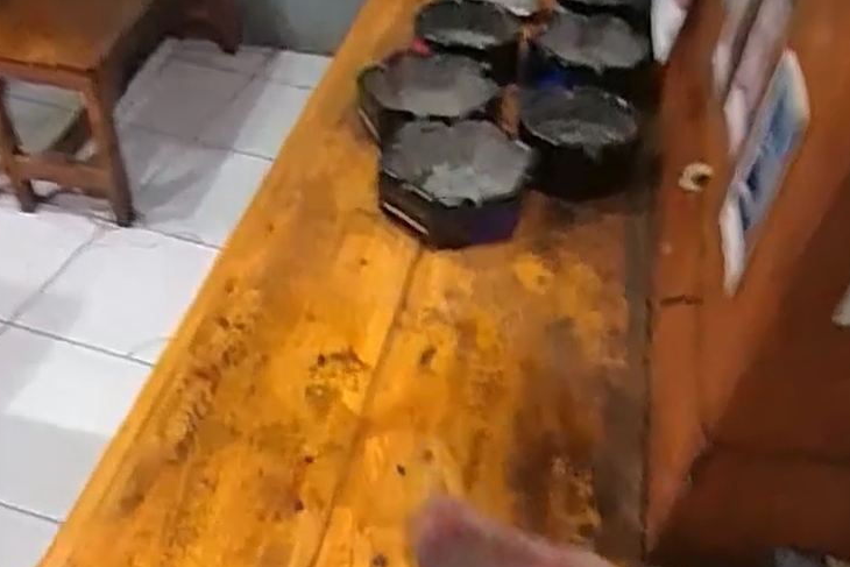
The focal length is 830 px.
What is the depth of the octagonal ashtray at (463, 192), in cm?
65.2
